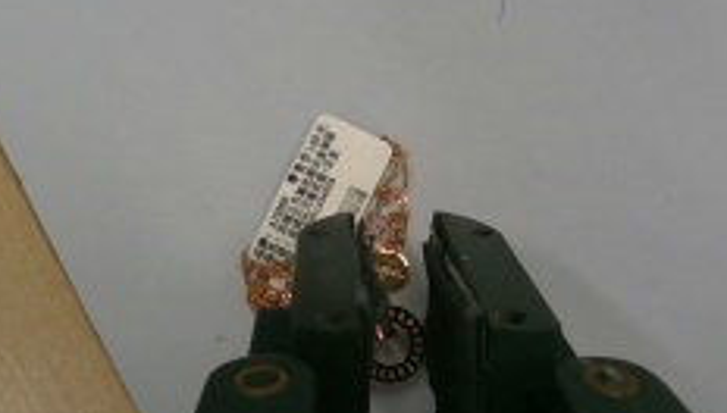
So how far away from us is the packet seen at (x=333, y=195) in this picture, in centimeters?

Roughly 12.1 cm.

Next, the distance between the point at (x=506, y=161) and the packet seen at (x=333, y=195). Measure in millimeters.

The distance is about 33 mm.

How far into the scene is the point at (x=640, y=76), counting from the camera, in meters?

It's 0.133 m away.

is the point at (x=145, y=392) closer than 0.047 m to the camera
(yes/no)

No.

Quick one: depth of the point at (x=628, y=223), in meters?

Somewhere near 0.123 m.

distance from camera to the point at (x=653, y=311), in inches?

About 4.6 in from the camera.

